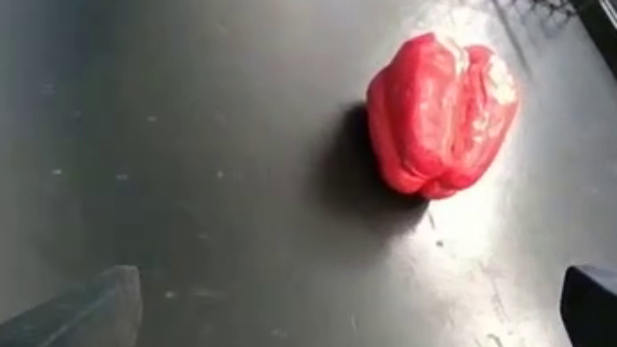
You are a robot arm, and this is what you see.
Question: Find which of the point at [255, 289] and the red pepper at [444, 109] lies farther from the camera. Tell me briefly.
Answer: The red pepper at [444, 109], I'd say.

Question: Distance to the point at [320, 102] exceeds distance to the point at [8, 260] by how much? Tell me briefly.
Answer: 5 in behind.

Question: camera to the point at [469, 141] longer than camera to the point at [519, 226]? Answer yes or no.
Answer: No

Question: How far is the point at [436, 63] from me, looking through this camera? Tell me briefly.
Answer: Depth: 11 in.

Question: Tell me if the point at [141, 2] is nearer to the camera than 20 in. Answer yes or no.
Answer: Yes

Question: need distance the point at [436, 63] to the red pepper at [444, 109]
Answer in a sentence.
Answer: I'd say 1 in.

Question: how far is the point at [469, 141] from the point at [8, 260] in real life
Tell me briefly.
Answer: Somewhere around 8 in.

